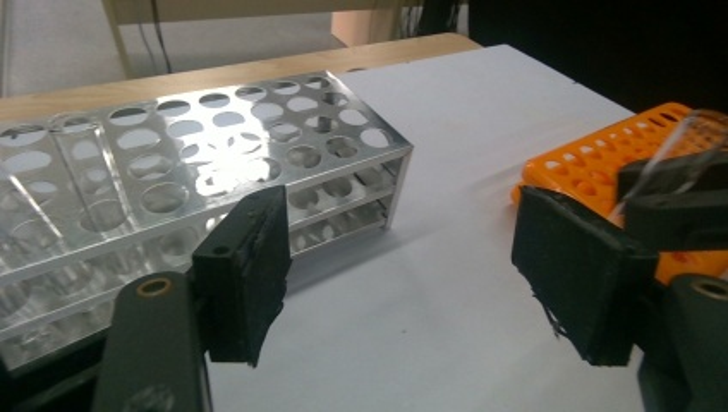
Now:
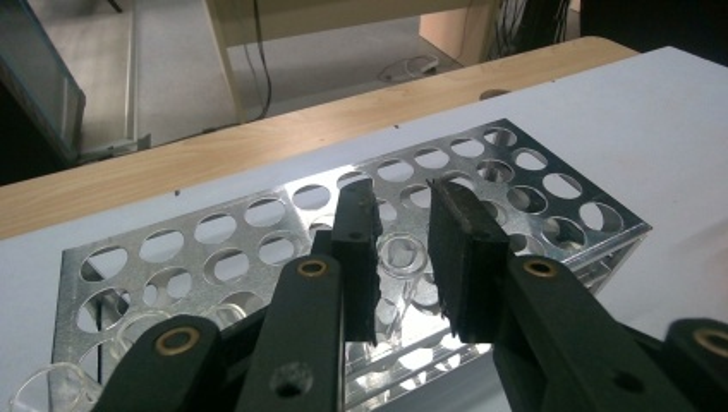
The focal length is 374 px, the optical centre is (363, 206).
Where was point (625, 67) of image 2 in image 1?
[468, 57]
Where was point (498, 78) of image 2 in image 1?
[366, 59]
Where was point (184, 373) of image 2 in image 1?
on the gripper
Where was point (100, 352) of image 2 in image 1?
out of view
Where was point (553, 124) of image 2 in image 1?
[399, 95]
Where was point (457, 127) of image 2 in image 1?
hidden
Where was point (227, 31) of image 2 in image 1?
[118, 7]
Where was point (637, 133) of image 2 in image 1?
[464, 105]
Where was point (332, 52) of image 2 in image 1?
[241, 42]
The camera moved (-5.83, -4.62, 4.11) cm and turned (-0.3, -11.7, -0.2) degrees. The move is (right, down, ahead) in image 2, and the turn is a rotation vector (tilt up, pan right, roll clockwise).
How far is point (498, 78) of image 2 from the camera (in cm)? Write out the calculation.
In image 1: (366, 59)
Lens distortion: small
With the camera's turn undone = (366, 59) rotated by (0.3, 11.7, 0.2) degrees = (444, 53)
Shift in x = 444 - 498 = -54 px
Pixels from centre = 444 - 363 = 81 px
Depth = (focal length * move right - pixels from centre * move ahead) / shift = (374 * (-5.83) - 81 * 4.11) / (-54) = (-2180.42 - 332.91) / (-54) = -2513.33 / (-54) = 46.5 cm
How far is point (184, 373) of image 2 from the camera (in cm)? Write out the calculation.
In image 1: it moves with the camera, so can't triangulate
Estimated depth: about 5.2 cm
